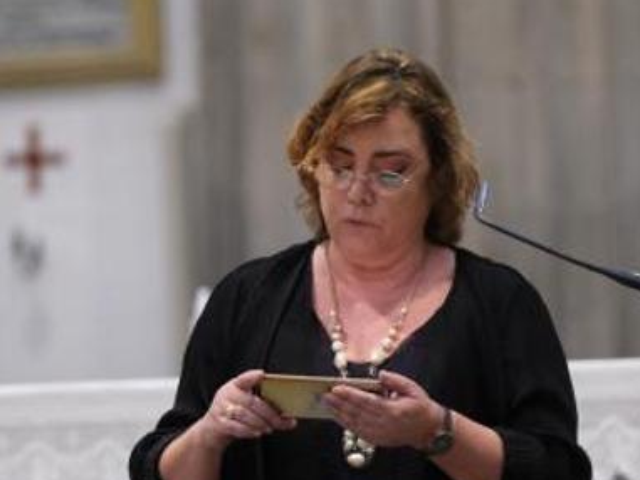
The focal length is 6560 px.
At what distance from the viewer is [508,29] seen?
2007cm

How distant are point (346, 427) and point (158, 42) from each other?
1253 cm

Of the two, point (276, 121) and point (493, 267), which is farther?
point (276, 121)

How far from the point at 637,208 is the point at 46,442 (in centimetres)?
660

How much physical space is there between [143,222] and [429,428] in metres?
12.4

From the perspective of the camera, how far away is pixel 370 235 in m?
8.99

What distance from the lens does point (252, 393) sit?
8453 mm

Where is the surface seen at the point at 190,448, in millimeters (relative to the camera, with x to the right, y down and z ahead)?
(-172, 278, 8718)

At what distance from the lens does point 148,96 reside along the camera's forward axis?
2090 cm

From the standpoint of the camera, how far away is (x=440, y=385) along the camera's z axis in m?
8.85

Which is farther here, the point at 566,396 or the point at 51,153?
the point at 51,153

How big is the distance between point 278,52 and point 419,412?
39.7 feet

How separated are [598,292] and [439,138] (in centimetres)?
1064

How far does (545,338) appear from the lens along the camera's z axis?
8.97m

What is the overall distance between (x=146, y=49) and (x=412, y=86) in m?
11.9

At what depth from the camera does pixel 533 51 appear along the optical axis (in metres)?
20.1

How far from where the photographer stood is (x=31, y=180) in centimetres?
2089

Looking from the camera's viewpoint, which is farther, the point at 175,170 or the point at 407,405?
the point at 175,170

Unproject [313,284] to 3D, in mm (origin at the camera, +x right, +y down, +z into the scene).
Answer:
(-9, 62, 9117)

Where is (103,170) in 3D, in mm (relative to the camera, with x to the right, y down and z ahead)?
(-689, -222, 20840)

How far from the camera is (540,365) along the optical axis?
8908 mm
